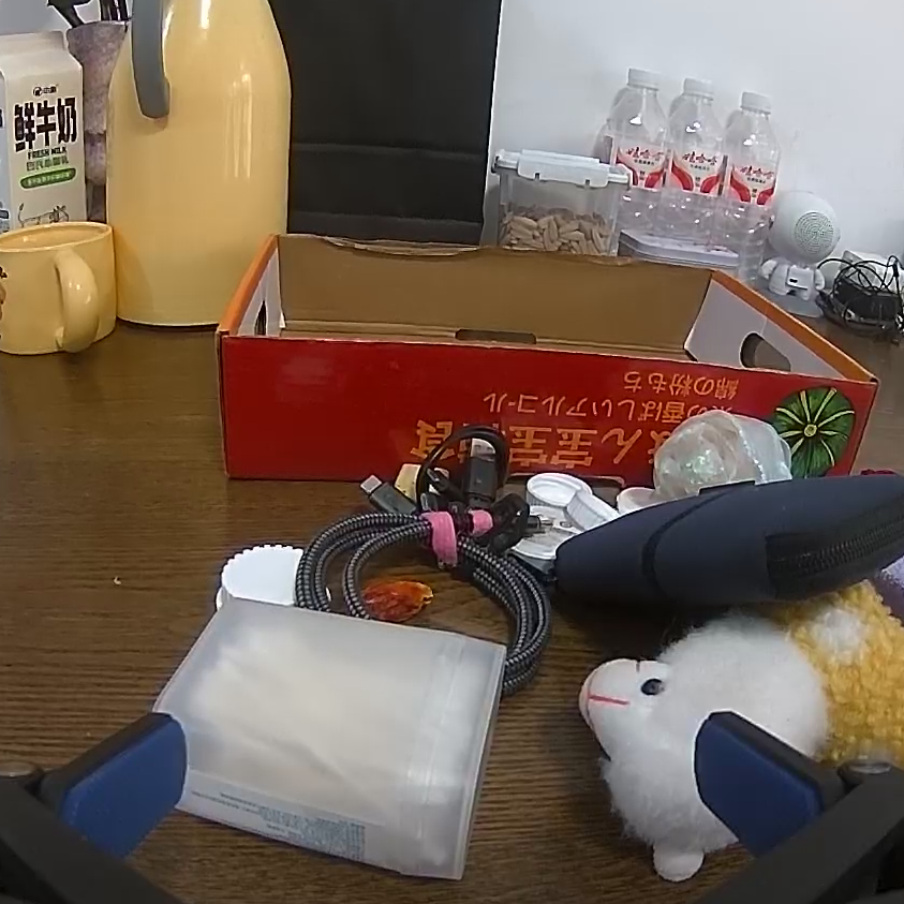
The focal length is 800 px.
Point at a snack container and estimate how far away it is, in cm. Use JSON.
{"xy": [561, 209], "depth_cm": 66.1}
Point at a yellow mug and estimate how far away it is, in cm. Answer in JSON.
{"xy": [52, 284], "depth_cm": 47.2}
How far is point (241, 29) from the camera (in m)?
0.473
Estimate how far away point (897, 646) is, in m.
0.212
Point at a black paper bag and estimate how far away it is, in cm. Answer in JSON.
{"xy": [389, 75], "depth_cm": 60.7}
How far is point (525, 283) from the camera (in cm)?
55.9
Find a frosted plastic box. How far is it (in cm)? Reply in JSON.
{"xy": [341, 751], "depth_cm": 18.8}
